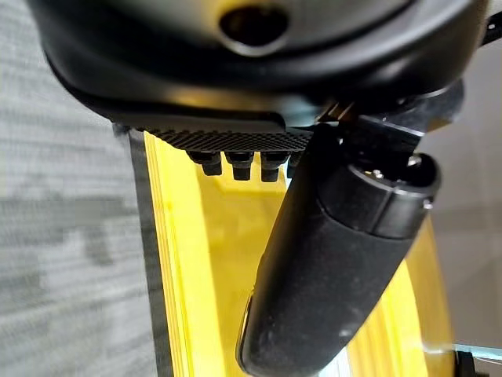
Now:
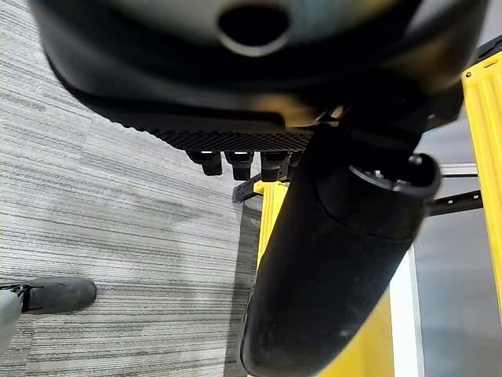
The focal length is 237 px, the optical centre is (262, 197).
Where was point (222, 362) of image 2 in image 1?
[142, 290]
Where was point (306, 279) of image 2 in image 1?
on the gripper
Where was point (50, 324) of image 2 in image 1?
out of view
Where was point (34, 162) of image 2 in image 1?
out of view
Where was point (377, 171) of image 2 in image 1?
on the gripper
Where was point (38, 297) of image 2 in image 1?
out of view
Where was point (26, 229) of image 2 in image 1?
out of view
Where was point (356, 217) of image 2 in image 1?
on the gripper
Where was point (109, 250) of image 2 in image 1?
out of view
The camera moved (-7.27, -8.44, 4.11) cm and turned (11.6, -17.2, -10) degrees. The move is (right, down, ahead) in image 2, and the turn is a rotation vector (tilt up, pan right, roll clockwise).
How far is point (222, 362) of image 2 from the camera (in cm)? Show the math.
Match in image 1: (142, 290)
Lens distortion: small
With the camera's turn undone = (142, 290) rotated by (-11.6, 17.2, 10) degrees = (197, 320)
Disparity in y = 320 - 362 = -42 px
Pixels from centre = 320 - 197 = 123 px
Depth = (focal length * move down - pixels from centre * move ahead) / disparity = (237 * (-8.44) - 123 * 4.11) / (-42) = (-2000.28 - 505.53) / (-42) = -2505.81 / (-42) = 59.7 cm
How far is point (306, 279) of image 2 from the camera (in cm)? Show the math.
Match in image 1: it moves with the camera, so can't triangulate
Depth ~ 7.2 cm
